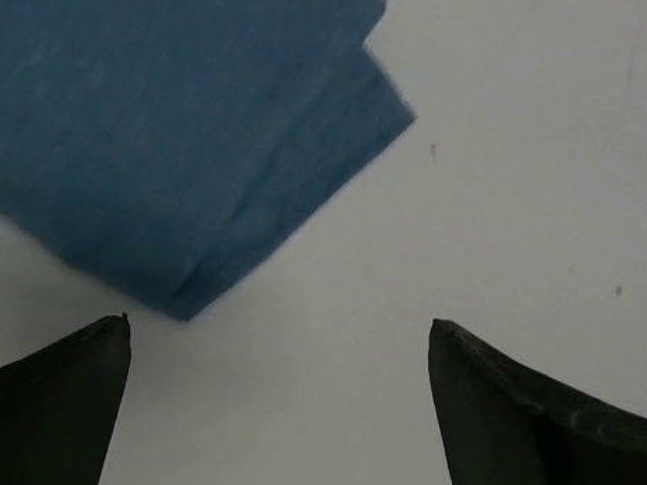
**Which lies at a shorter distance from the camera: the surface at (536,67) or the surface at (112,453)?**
The surface at (112,453).

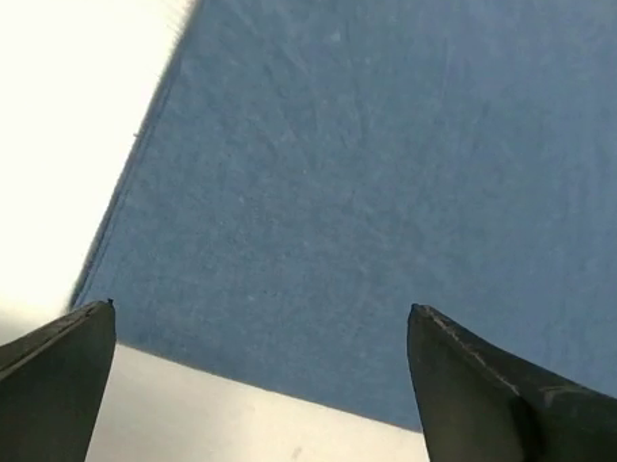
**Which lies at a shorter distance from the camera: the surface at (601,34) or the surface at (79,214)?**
The surface at (79,214).

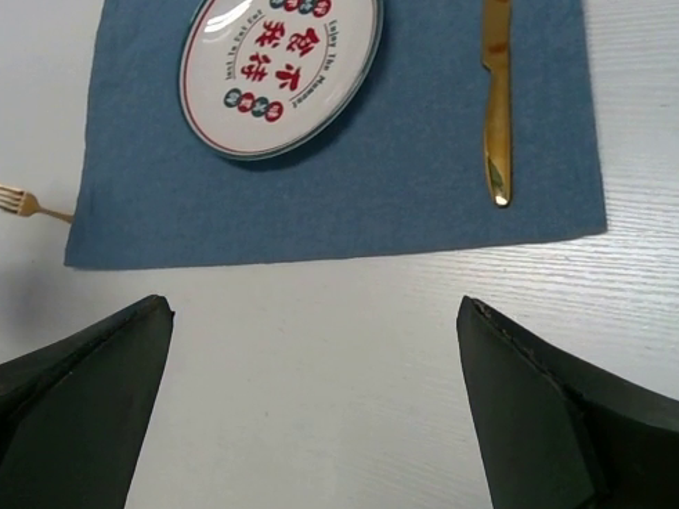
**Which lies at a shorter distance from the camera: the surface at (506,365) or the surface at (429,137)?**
The surface at (506,365).

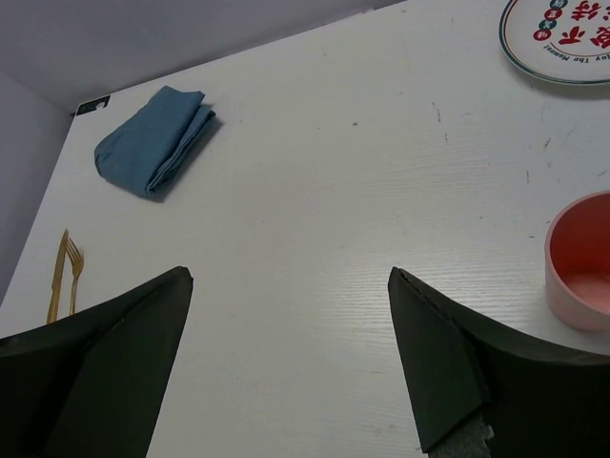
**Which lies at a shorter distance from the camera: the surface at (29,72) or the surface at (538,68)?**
The surface at (538,68).

